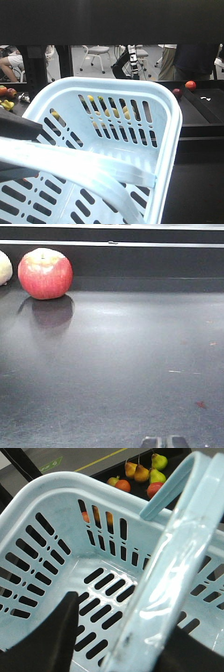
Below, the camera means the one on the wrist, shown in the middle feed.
Prompt: Looking at this photo, what's the depth of the black tray @ (111, 393) (inches)? Just the number.
Response: 19.4

Prompt: How far apart, point to point, are the black tray @ (111, 393) and the red apple @ (44, 273) (inches)? Just the number.
Response: 12.4

Prompt: Please work out how wide the red apple @ (44, 273) is. Use inches. Just the number.
Response: 4.0

